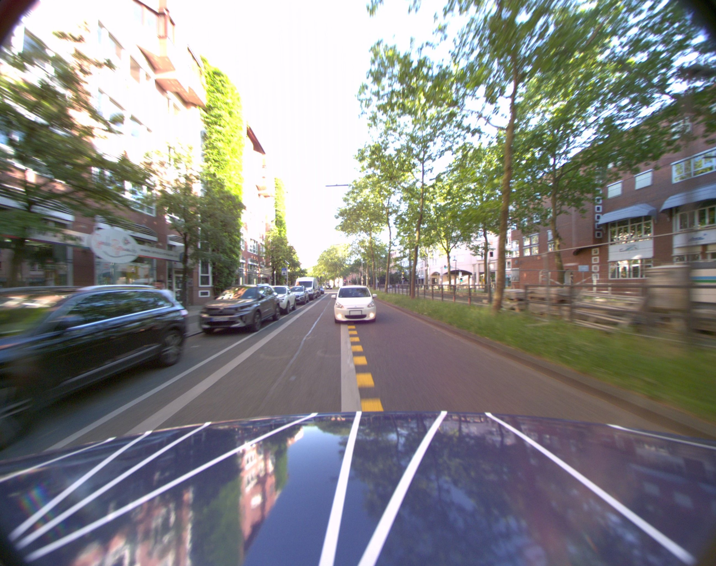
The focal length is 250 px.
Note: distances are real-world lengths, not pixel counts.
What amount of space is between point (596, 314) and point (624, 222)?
36.2 meters

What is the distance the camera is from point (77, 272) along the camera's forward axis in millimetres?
11405

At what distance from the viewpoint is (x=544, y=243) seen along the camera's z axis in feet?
125

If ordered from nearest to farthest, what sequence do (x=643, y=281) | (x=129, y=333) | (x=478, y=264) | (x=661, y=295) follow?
(x=129, y=333) → (x=661, y=295) → (x=643, y=281) → (x=478, y=264)

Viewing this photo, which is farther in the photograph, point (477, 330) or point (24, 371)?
point (477, 330)

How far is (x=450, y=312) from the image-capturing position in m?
9.51

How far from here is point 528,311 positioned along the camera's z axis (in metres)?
7.30

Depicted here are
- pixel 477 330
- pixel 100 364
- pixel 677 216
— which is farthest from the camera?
pixel 677 216

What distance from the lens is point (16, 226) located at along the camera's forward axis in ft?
20.9

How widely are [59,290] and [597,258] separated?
49.8 metres

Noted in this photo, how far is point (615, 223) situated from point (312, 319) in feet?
124

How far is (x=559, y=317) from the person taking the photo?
717 cm

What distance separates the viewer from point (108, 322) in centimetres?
384

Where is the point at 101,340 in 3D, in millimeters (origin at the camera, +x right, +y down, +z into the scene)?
(-3656, 776, 3561)

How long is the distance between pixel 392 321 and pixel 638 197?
32.9 metres

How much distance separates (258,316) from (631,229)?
41317 mm

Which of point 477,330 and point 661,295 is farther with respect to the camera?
point 477,330

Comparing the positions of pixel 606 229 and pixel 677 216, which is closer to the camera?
pixel 677 216

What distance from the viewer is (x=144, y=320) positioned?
4467 millimetres

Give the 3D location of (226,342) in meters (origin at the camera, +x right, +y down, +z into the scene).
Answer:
(-4.01, 1.72, 7.59)

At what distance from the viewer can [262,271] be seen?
36723mm

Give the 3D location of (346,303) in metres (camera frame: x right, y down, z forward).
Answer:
(-0.50, 0.70, 9.81)

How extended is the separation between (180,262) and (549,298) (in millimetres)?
17729
